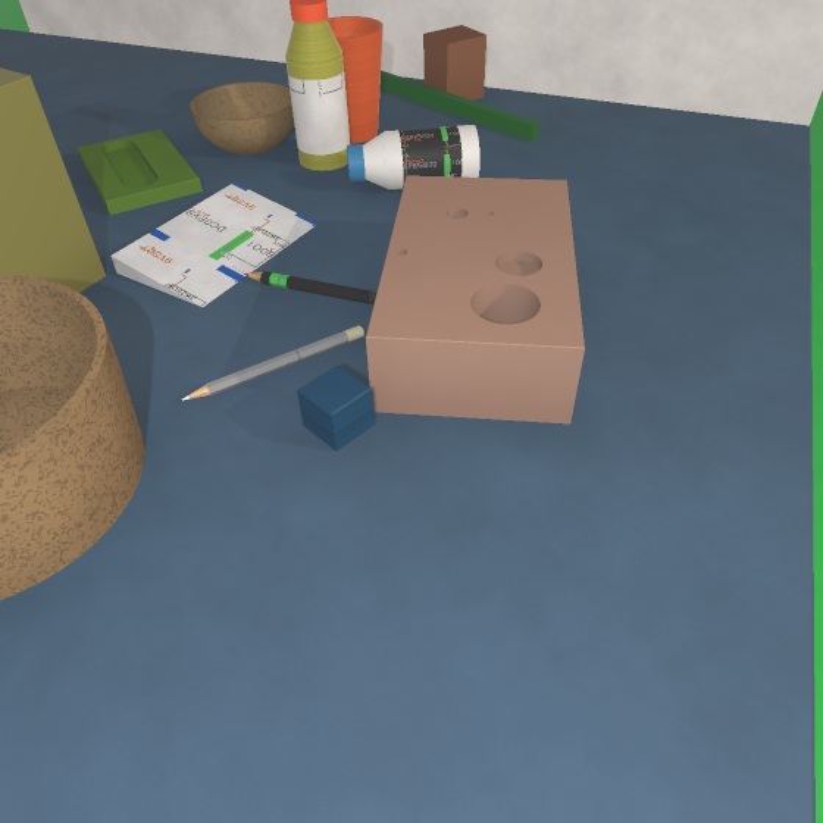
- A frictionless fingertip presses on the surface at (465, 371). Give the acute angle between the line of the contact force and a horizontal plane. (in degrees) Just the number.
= 0
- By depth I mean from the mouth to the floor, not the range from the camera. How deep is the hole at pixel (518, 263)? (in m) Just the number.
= 0.007
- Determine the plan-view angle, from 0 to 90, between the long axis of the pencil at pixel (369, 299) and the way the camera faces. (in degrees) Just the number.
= 70
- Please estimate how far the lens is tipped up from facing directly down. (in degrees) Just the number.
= 46
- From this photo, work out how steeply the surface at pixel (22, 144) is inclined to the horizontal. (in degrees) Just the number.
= 90
